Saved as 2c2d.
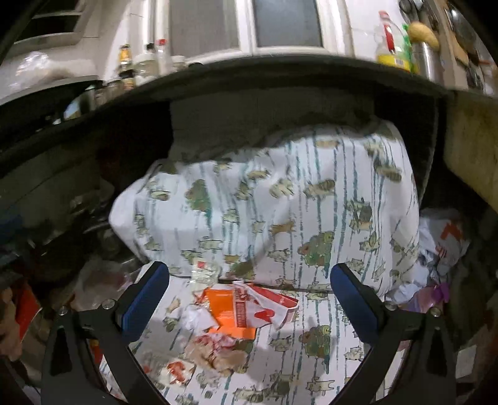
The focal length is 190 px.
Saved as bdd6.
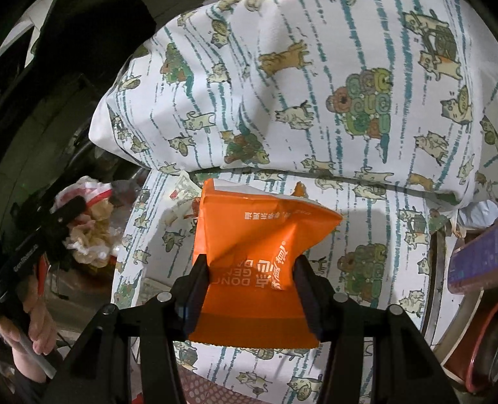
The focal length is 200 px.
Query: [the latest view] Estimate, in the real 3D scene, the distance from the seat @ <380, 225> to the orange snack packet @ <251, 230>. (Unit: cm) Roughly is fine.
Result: It comes to 22 cm.
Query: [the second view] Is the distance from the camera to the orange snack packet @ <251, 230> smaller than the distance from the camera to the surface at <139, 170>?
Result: Yep
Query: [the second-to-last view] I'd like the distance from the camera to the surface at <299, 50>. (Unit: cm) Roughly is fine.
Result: Approximately 52 cm.
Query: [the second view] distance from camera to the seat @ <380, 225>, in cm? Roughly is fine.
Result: It's about 23 cm away.
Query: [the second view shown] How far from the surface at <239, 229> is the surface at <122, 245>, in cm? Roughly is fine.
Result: My estimate is 40 cm.
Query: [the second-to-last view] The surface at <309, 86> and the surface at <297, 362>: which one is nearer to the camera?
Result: The surface at <297, 362>.
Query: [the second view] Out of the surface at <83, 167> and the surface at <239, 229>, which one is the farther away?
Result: It would be the surface at <83, 167>.
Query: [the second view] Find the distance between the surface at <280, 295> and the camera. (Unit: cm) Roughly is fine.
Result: About 10 cm from the camera.
